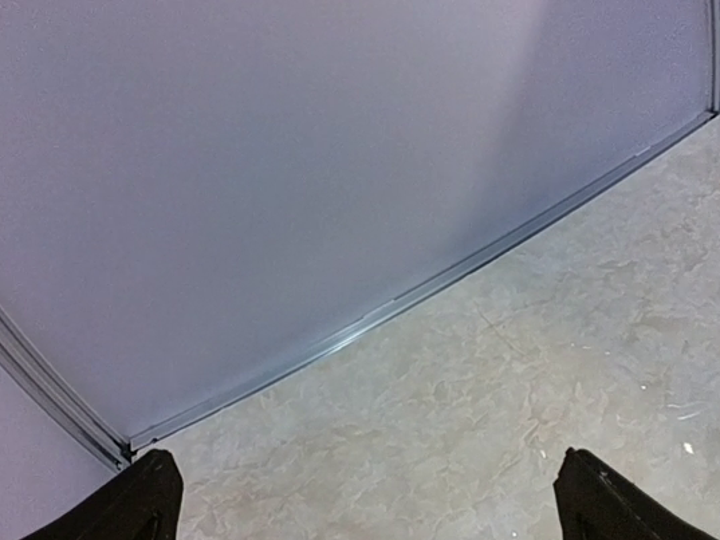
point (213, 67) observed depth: 0.36 m
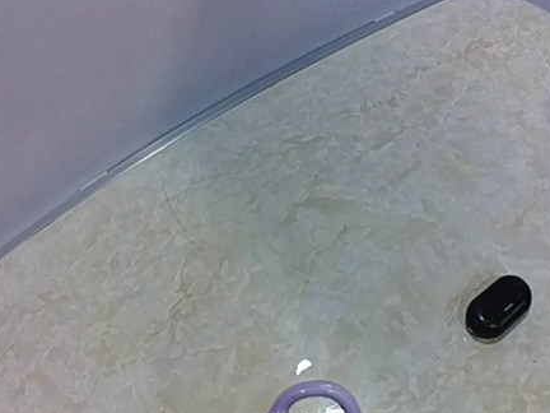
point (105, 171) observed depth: 0.55 m
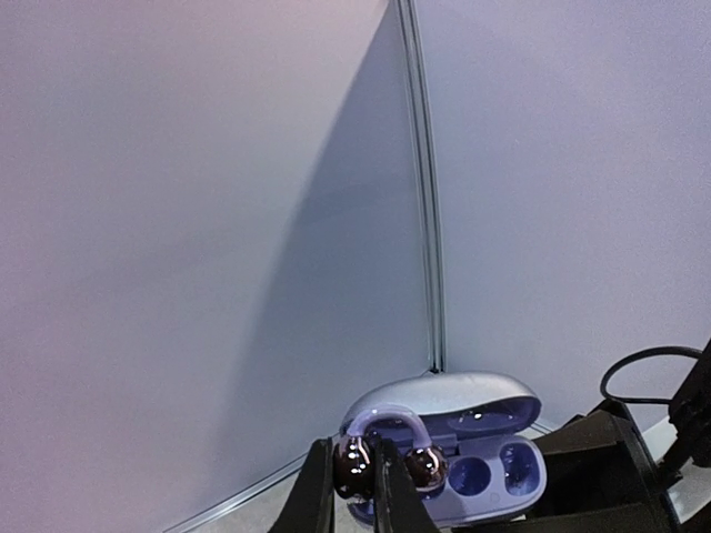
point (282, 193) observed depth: 0.60 m
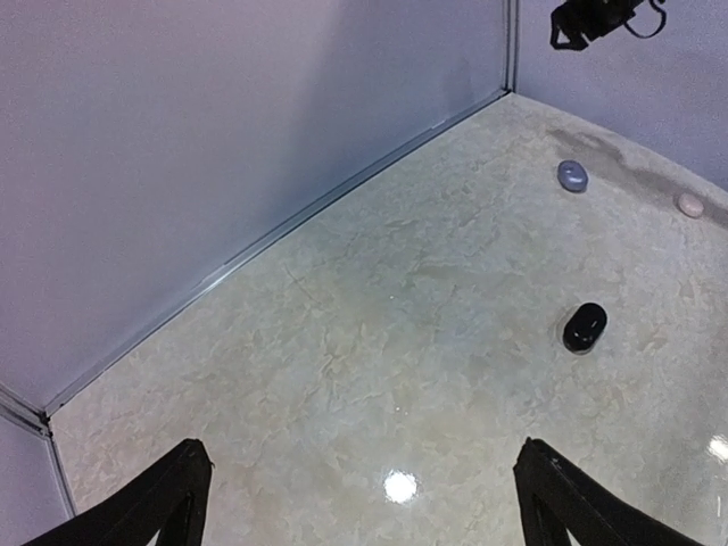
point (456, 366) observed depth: 0.40 m
